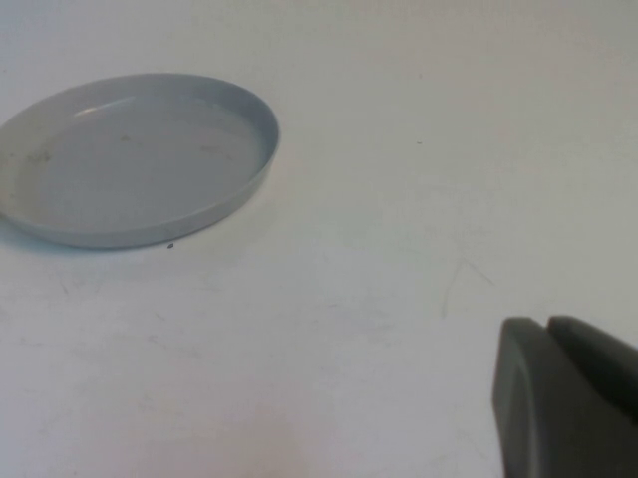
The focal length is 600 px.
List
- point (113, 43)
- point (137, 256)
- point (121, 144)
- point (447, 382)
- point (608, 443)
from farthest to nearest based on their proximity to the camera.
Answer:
point (113, 43)
point (121, 144)
point (137, 256)
point (447, 382)
point (608, 443)

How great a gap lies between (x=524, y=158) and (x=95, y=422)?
0.307 metres

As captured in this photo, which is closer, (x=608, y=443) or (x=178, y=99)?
(x=608, y=443)

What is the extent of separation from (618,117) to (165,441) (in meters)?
0.387

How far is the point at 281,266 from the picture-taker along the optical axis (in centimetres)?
32.7

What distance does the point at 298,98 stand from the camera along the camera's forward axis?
1.547 feet

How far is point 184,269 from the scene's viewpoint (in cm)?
32.5

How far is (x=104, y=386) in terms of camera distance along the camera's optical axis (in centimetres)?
26.9

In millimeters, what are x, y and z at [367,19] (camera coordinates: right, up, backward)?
(55, 220, -586)

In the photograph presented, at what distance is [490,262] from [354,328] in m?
0.090

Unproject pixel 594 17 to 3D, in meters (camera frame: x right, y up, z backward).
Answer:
(0.276, 0.223, -0.588)

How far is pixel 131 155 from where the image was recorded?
41.3cm

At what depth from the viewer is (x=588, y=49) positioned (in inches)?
20.96

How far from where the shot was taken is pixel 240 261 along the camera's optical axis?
1.082ft

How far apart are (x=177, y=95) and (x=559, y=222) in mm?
294

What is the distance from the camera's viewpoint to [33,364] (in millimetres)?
278

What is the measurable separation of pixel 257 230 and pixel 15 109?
0.243m

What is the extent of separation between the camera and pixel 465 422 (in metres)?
0.254

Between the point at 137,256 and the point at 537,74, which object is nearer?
the point at 137,256

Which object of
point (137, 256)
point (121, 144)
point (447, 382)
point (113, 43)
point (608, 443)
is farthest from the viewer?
point (113, 43)

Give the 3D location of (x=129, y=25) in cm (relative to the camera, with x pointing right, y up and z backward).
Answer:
(-17.4, 21.2, -58.1)

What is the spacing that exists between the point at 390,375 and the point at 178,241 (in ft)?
0.476
